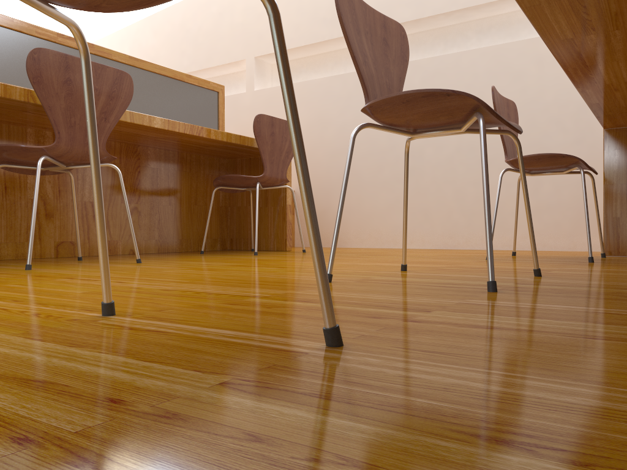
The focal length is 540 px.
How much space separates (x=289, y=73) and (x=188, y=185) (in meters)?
2.65

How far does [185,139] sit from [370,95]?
1.54m

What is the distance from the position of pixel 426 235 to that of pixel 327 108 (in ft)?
3.82

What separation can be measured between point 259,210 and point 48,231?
46.8 inches

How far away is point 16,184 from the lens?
227cm

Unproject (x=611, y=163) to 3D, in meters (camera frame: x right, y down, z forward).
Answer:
(1.30, -0.31, 2.36)

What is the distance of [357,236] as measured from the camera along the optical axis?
3.71 meters

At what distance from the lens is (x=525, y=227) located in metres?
3.11

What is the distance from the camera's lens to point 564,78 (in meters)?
2.99

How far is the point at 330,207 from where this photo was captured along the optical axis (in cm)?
384

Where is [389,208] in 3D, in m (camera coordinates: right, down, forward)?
(0.50, -0.18, 3.58)

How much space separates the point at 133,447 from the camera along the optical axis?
285 millimetres

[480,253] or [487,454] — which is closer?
[487,454]

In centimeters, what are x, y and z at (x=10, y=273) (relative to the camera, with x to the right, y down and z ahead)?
(-84, 11, 151)

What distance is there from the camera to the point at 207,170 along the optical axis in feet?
10.5

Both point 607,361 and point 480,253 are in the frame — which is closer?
point 607,361

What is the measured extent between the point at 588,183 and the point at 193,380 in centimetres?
300

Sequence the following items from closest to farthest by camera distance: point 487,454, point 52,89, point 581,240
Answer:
point 487,454
point 52,89
point 581,240

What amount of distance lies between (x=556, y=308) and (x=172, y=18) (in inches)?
184

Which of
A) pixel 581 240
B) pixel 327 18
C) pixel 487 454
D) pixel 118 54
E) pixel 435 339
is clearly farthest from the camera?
pixel 327 18

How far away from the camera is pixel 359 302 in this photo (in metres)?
0.86

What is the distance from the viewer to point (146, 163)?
9.28ft

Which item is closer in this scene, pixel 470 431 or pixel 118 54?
pixel 470 431
